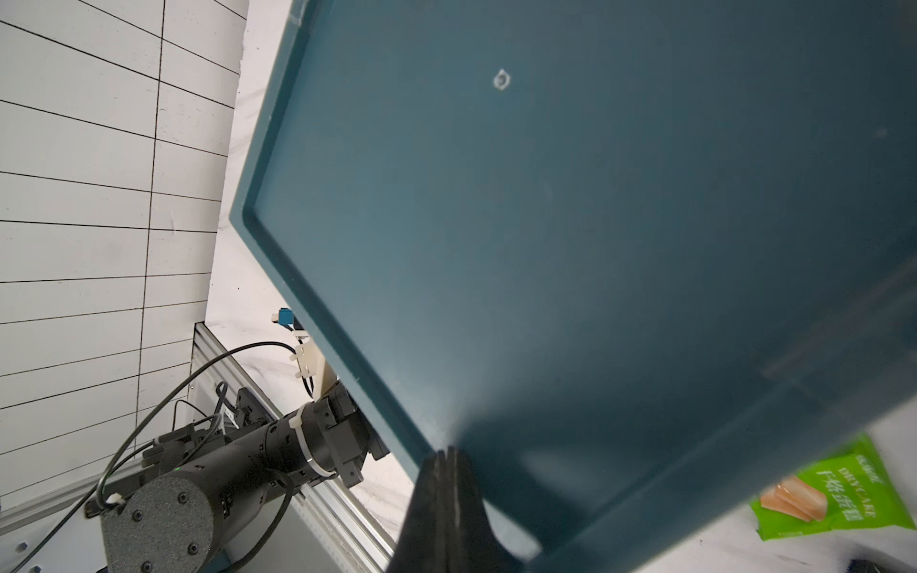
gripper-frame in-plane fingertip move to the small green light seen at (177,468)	Left 0.147 meters; down 0.072 meters
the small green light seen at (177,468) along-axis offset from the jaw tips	0.050 meters
